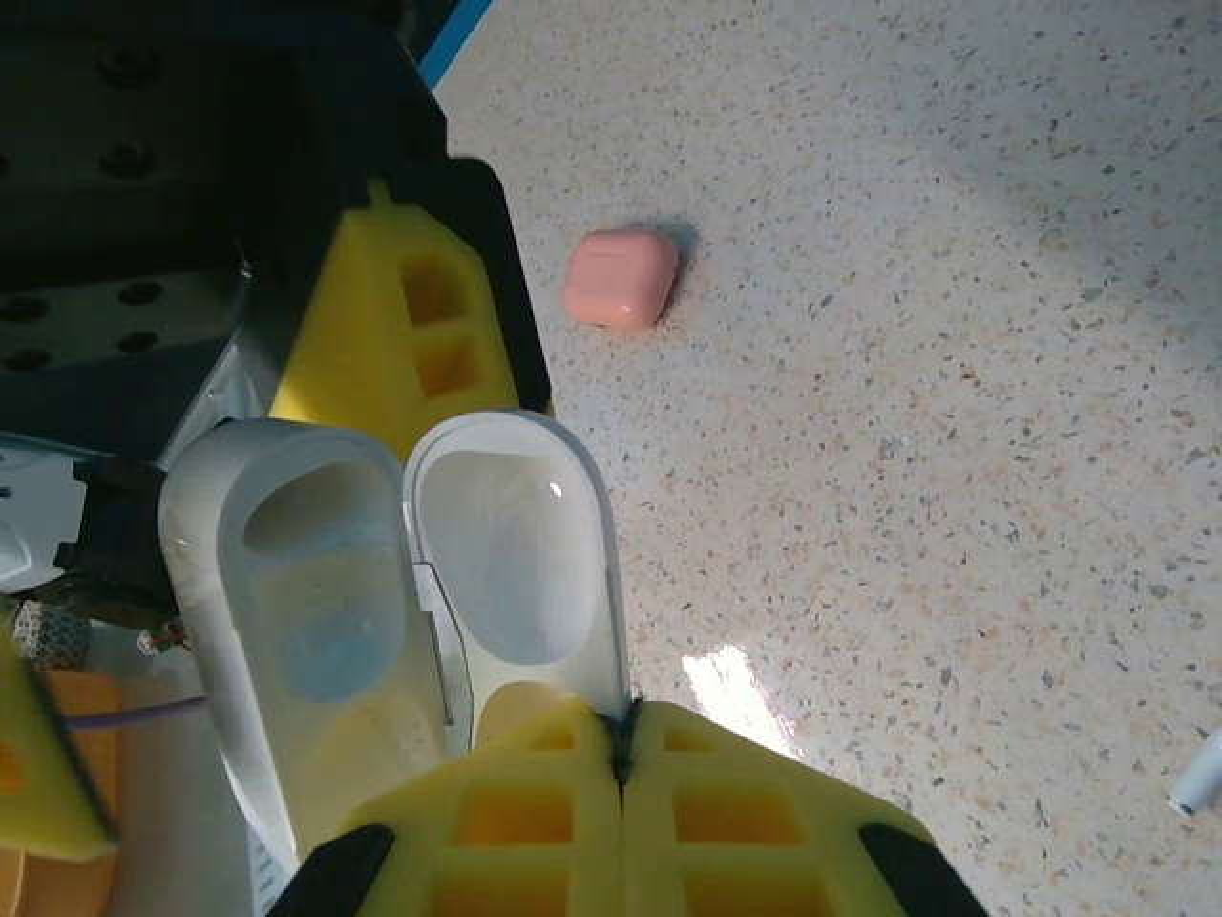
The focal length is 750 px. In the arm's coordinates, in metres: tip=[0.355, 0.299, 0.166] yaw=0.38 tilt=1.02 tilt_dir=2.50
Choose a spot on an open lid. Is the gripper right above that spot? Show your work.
Open lid: at (514, 554)
Where the gripper would land: (993, 736)
Offset right in the image: about 0.002 m
Offset up in the image: about 0.021 m
Image right, in the arm's axes = (cos(yaw), sin(yaw)) = (cos(0.38), sin(0.38)) = (0.929, 0.371)
Image up, in the arm's axes = (-sin(yaw), cos(yaw)) = (-0.371, 0.929)
Move = offset right * image right + offset up * image up = 0.002 * (0.929, 0.371) + 0.021 * (-0.371, 0.929) = (-0.006, 0.020) m
Target = tip + move = (0.355, 0.299) + (-0.006, 0.020) = (0.349, 0.319) m
Length of the move = sqrt((-0.006)^2 + 0.020^2) = 0.021 m
Lined up (within 0.02 m)? 0.021 >= 0.02, so no
